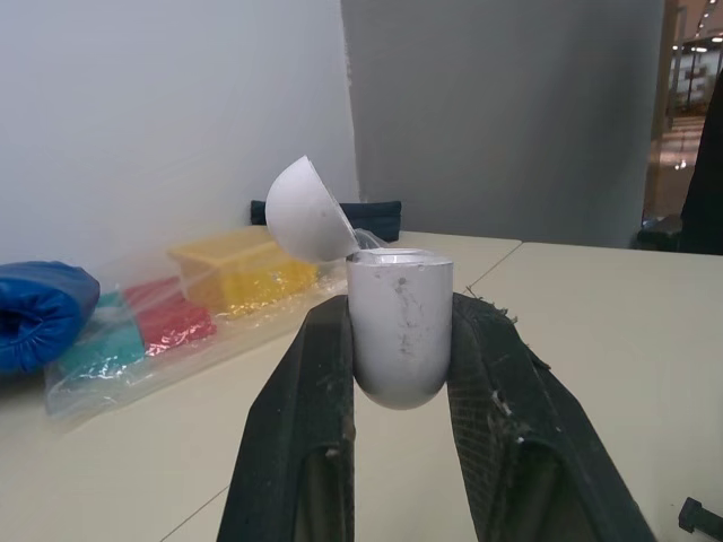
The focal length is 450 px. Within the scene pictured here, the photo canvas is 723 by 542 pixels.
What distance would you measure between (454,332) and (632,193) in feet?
3.50

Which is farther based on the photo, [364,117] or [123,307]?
[364,117]

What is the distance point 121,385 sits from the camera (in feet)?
1.25

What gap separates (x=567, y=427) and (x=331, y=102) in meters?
0.91

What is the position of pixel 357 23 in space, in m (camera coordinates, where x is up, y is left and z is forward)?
(0.496, 0.010, 0.873)

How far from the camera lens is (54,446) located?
1.089 ft

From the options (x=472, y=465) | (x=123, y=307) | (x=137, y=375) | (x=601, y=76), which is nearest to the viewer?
(x=472, y=465)

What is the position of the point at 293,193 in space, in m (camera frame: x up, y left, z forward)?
(0.016, 0.014, 0.089)

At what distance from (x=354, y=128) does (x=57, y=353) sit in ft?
2.40

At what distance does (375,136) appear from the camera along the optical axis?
3.054ft

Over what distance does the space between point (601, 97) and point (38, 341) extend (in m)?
0.96

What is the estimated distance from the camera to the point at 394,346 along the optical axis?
0.08m

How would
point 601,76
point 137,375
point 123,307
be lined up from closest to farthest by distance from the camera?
1. point 137,375
2. point 123,307
3. point 601,76

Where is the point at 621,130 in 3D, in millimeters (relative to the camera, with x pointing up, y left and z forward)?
(292, -532, 900)

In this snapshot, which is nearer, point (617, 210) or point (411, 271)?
point (411, 271)

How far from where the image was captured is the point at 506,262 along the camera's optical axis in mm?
626

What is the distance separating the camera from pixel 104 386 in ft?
1.24

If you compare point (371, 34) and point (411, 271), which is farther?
point (371, 34)

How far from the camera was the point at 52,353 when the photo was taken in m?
0.37

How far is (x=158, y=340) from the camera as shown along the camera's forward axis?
1.393 feet

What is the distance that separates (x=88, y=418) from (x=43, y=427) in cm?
3.3

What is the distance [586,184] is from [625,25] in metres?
0.31

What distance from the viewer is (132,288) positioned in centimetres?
56.7
